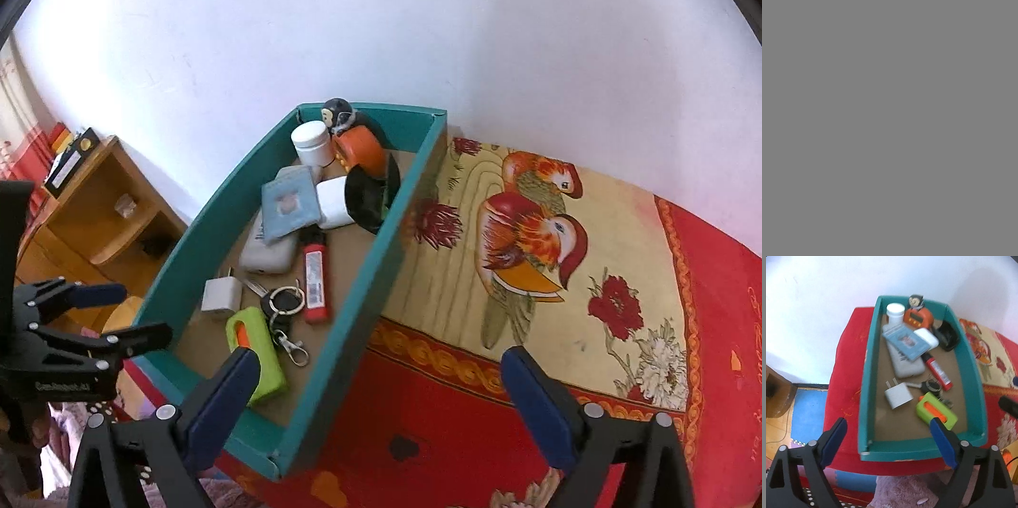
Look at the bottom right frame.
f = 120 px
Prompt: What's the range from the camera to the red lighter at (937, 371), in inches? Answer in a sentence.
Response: Relative to the camera, the red lighter at (937, 371) sits at a depth of 8.6 in.

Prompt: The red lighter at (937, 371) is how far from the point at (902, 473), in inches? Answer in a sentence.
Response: The segment joining the point at (902, 473) and the red lighter at (937, 371) has a length of 7.9 in.

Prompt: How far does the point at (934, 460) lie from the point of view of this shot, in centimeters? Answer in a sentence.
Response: The range from the camera to the point at (934, 460) is 17.4 cm.

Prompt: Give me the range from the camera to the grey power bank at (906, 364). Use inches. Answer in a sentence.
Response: The z-distance from the camera to the grey power bank at (906, 364) is 8.4 in.

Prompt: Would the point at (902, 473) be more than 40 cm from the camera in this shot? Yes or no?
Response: no

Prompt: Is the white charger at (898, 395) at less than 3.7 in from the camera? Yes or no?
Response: no

